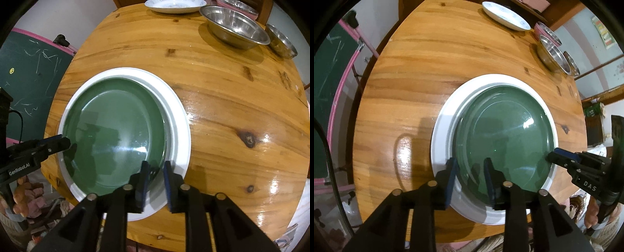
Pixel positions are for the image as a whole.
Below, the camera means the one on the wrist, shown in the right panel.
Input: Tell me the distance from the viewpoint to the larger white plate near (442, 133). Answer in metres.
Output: Somewhere near 0.124 metres.
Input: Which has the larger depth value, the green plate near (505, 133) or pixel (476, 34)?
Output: That's pixel (476, 34).
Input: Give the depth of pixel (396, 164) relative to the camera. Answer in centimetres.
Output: It's roughly 12.0 centimetres from the lens.
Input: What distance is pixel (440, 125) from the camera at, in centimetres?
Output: It's 12.5 centimetres away.
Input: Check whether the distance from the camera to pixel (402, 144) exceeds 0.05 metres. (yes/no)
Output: yes
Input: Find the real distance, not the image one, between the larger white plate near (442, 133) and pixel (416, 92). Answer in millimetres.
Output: roughly 68 millimetres
